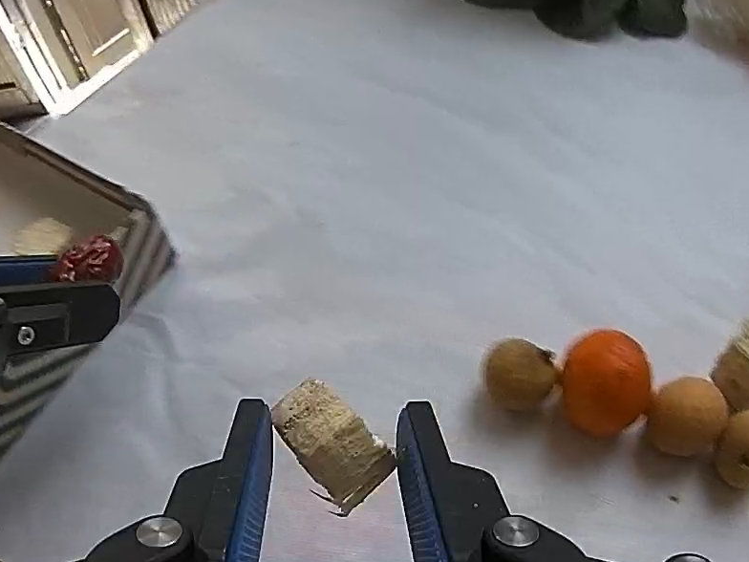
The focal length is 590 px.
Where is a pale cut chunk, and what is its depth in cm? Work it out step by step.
Position in the image: (333, 442)
Endpoints: (284, 395), (375, 489)
Size in pixels = √((375 - 284)² + (489 - 395)²) = 131 px
True size ≈ 2.7 cm
Distance from the camera = focal length × true size / size in pixels = 590 × 2.7 / 131 = 12.2 cm
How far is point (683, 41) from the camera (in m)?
0.294
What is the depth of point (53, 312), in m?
0.149
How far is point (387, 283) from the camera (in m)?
0.233
